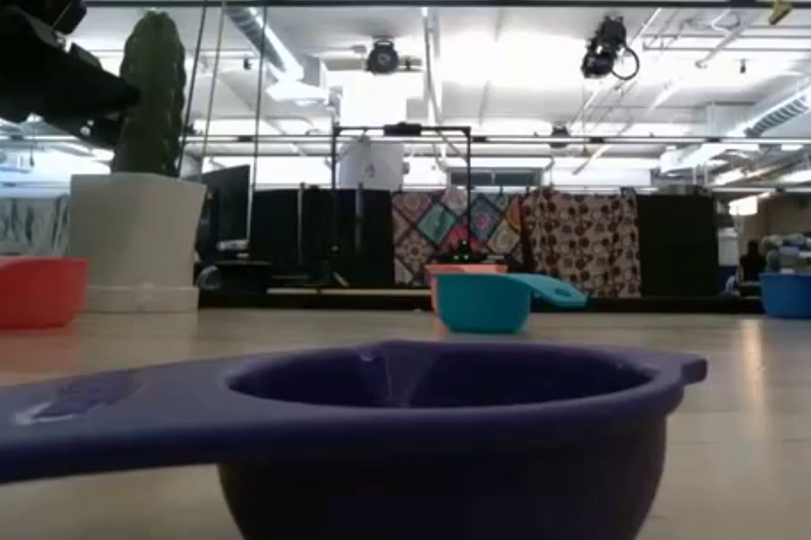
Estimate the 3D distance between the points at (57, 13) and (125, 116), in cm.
8.8
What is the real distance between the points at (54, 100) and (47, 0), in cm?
9.4
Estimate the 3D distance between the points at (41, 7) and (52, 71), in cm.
7.9
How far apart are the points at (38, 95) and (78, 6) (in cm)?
11.6
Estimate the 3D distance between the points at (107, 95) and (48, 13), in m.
0.11
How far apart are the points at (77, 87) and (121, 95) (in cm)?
2.5
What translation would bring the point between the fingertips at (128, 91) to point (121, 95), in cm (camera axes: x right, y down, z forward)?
-0.1, 0.4, -0.7
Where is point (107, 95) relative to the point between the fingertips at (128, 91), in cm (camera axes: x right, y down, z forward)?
-0.8, 0.5, -1.1
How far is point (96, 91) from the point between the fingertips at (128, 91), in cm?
1.8
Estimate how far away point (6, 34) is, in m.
0.35
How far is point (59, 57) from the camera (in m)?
0.36
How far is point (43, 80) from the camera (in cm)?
36.1
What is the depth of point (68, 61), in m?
0.36
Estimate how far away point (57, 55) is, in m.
0.36
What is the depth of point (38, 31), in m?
0.37
